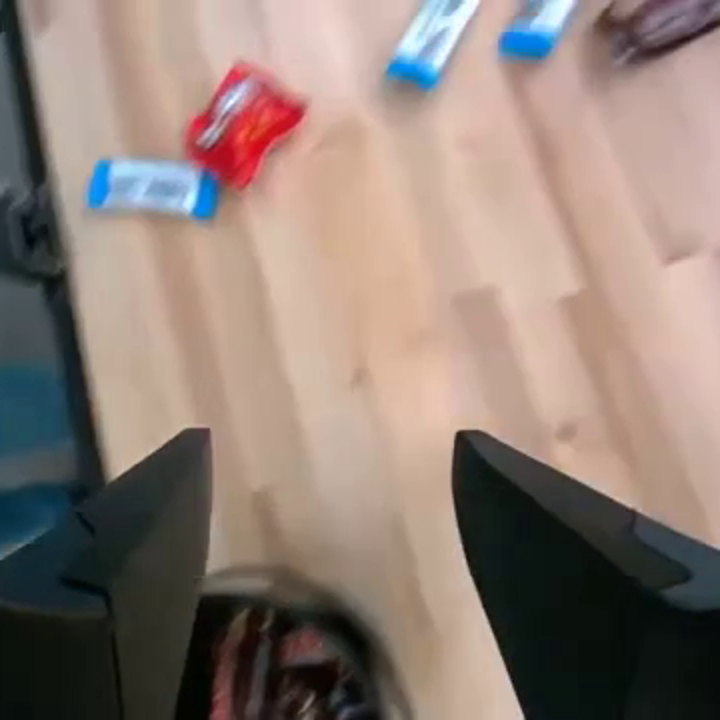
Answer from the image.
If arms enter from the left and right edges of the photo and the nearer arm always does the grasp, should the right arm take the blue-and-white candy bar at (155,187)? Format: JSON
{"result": "no"}
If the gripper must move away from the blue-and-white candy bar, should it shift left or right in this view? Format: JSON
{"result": "right"}
